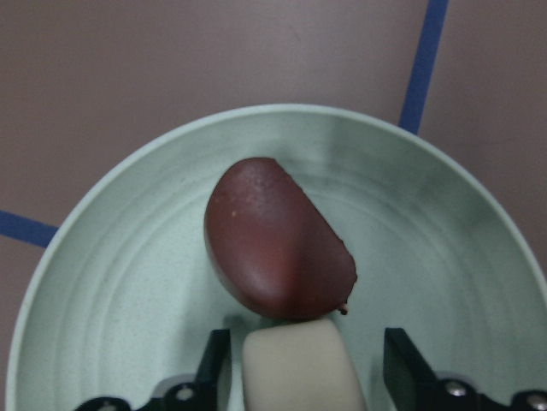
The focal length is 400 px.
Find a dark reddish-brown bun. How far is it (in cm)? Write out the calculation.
Position in the image: (273, 244)
Edge pixels: (219, 181), (323, 314)
Size in the image = √((323 - 219)² + (314 - 181)²) = 169 px
True size ≈ 5.8 cm
Distance = focal length × true size / size in the image = 400 × 5.8 / 169 = 13.7 cm
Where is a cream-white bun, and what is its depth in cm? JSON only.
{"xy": [296, 368], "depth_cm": 11.8}
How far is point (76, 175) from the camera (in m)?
0.176
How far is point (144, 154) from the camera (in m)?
0.151
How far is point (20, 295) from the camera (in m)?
0.165
